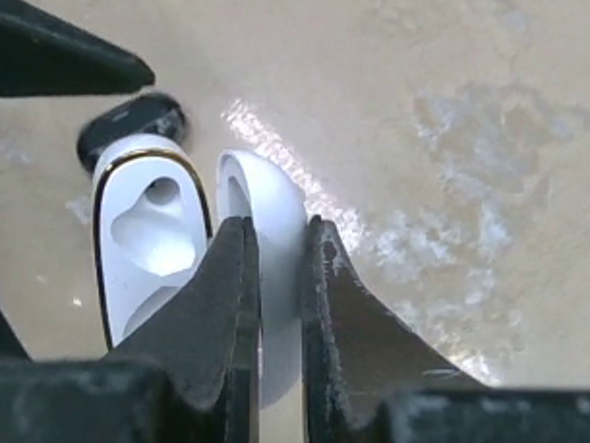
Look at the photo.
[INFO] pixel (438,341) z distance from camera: 0.406 m
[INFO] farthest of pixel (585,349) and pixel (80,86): Pixel (585,349)
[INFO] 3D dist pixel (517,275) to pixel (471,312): 0.032 m
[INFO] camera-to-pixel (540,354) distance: 0.397 m
